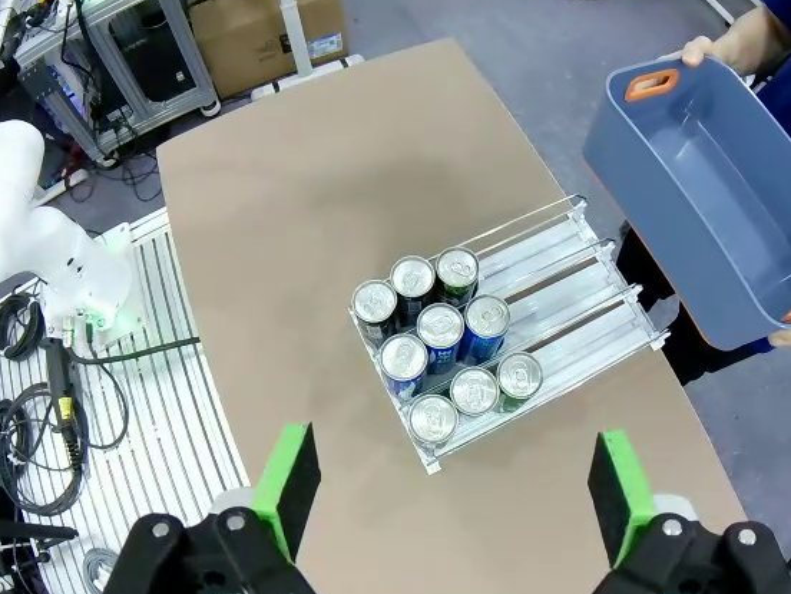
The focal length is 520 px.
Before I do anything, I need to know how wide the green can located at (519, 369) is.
approximately 4.6 centimeters

